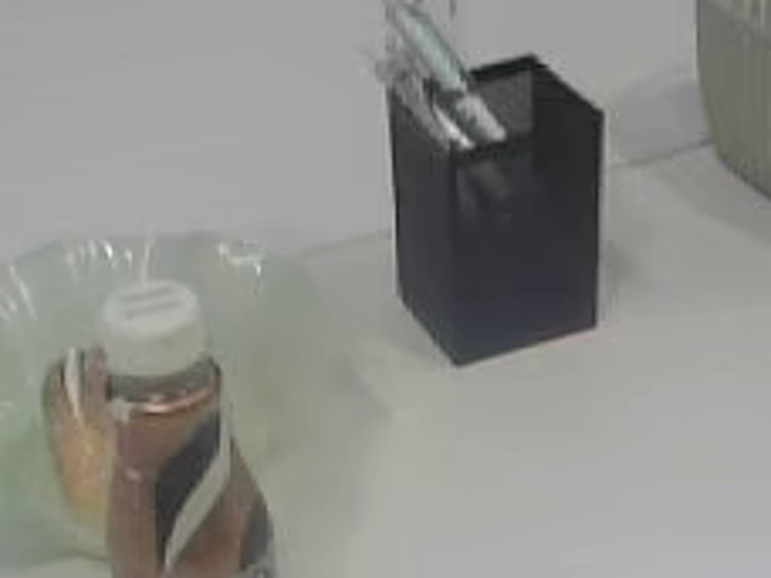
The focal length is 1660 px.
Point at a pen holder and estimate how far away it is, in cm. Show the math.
Pixel: (498, 221)
Edges: (494, 67), (508, 350)
Apparent size = sqrt((508 - 494)**2 + (350 - 67)**2) = 283 px
Actual size ~ 12.7 cm
Distance from the camera = focal length * actual size / apparent size = 1660 * 12.7 / 283 = 74.5 cm
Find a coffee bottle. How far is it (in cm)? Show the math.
Pixel: (184, 522)
Edges: (110, 514), (257, 492)
Apparent size = sqrt((257 - 110)**2 + (514 - 492)**2) = 149 px
Actual size ~ 4.9 cm
Distance from the camera = focal length * actual size / apparent size = 1660 * 4.9 / 149 = 54.6 cm
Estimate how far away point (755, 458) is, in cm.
67.2
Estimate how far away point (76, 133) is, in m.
0.99
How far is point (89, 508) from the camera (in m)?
0.65
